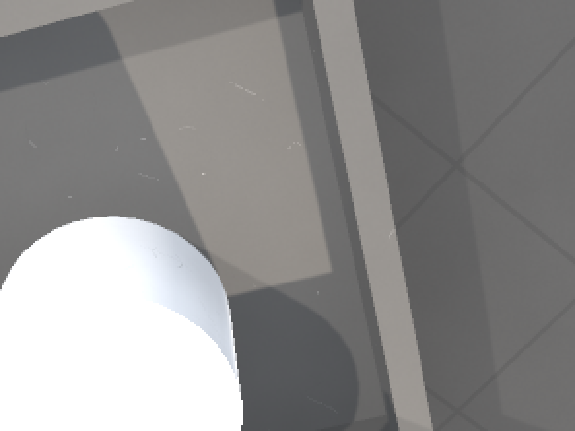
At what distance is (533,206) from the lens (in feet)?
0.78

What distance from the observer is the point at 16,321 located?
0.19 meters

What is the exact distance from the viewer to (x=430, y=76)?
22.4cm

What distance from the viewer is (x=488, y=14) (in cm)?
22.1

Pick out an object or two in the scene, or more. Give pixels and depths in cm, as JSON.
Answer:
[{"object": "cylinder", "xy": [107, 375], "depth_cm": 19.5}, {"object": "tray", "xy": [61, 142], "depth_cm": 21.7}]
